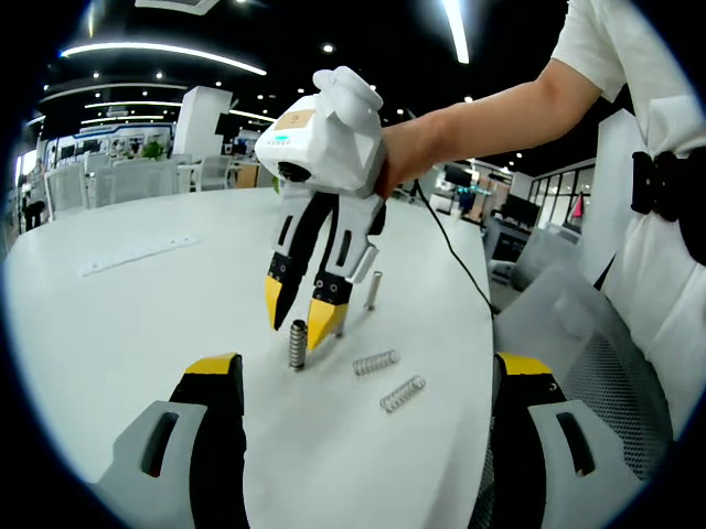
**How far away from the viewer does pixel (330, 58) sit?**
The z-distance from the camera to pixel (330, 58) is 10 feet.

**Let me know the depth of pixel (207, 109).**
From the lens, pixel (207, 109) is about 13 feet away.

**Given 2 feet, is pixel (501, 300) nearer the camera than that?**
No.

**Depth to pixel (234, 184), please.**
Judging by eye, pixel (234, 184) is 11 feet from the camera.

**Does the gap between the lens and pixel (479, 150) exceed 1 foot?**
No.

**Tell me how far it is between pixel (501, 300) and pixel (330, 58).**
The estimated distance from pixel (330, 58) to pixel (501, 300) is 15 feet.

